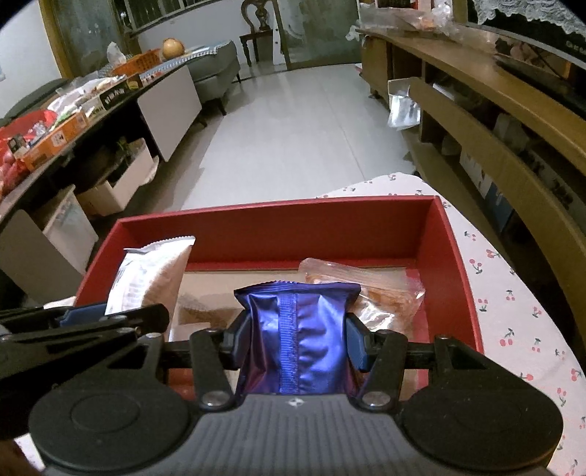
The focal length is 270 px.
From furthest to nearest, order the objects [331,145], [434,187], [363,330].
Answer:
[331,145]
[434,187]
[363,330]

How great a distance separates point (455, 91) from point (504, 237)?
28.7 centimetres

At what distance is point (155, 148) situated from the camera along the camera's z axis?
809mm

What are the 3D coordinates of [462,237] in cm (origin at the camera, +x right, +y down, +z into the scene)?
(16.5, -1.7, 23.2)

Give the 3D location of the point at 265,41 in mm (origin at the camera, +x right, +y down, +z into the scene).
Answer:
(-332, -2349, 2317)

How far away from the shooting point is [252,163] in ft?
3.090

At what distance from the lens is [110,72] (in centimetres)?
104.4

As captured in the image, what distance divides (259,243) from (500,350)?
21.9 cm

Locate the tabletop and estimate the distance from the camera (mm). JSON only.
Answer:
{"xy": [513, 293], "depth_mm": 185}

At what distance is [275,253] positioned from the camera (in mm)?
233

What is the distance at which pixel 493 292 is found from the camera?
0.191 meters

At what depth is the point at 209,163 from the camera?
3.286ft

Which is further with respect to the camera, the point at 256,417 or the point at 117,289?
the point at 117,289

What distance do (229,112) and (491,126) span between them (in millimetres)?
1440

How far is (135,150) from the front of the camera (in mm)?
710

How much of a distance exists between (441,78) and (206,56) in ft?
3.858

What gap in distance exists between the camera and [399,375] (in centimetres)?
6.6

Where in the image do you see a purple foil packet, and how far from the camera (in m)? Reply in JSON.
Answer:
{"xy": [297, 330], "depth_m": 0.131}

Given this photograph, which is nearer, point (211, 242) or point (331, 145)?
point (211, 242)
